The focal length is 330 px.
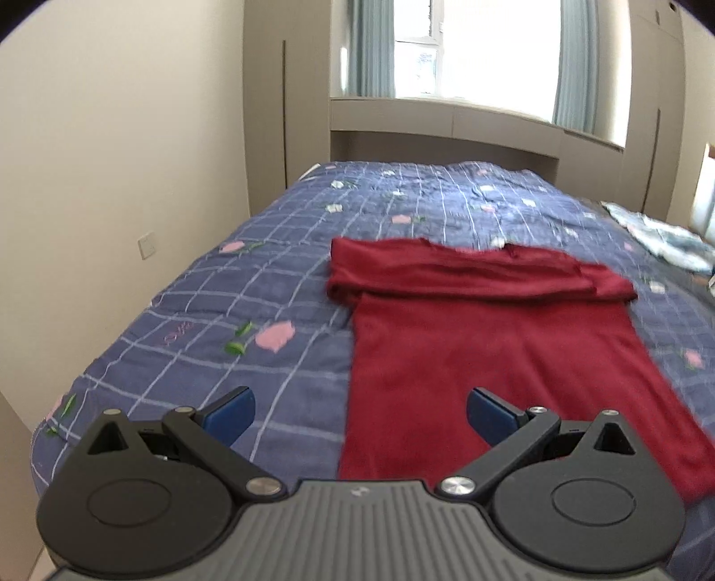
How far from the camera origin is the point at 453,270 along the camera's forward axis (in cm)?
46.6

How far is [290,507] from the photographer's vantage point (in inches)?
2.11

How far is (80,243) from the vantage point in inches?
32.85

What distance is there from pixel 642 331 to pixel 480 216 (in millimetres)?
525

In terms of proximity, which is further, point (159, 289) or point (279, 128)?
point (279, 128)

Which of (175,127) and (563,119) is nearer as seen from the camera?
(175,127)

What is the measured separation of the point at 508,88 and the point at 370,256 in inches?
94.41

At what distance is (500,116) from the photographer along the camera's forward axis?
157.0 centimetres

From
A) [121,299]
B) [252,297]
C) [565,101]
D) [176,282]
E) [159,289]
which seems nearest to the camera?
[252,297]

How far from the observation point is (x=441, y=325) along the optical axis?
380 millimetres

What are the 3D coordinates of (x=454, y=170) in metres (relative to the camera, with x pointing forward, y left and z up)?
(1.317, -0.402, 0.607)

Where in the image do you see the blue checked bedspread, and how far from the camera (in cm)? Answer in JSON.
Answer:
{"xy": [268, 277], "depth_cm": 47.4}

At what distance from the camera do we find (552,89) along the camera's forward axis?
5.865 ft

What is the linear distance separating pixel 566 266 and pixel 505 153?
5.562 feet

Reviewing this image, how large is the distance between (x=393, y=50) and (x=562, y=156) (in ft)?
4.380

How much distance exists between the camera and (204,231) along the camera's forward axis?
5.321ft

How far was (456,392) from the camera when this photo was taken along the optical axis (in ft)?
0.974

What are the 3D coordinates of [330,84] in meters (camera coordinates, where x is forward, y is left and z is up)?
(1.604, 0.185, 1.312)
